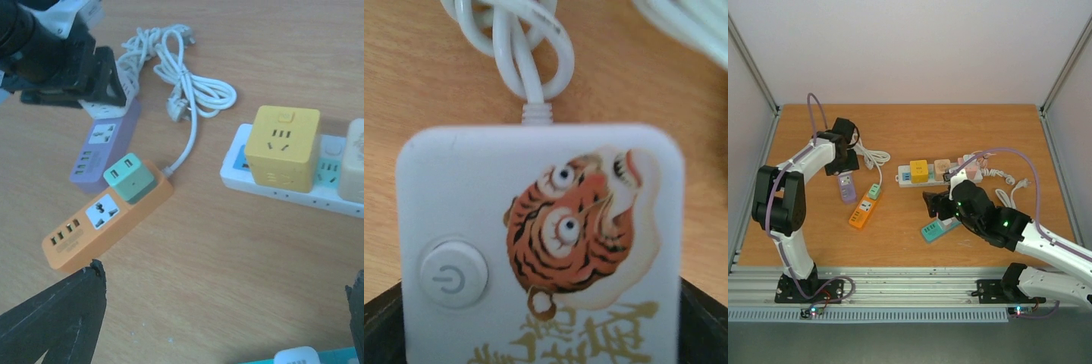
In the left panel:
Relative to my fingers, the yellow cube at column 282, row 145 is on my right.
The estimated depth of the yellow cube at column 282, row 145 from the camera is 0.263 meters.
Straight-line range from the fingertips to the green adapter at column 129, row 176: 0.240 meters.
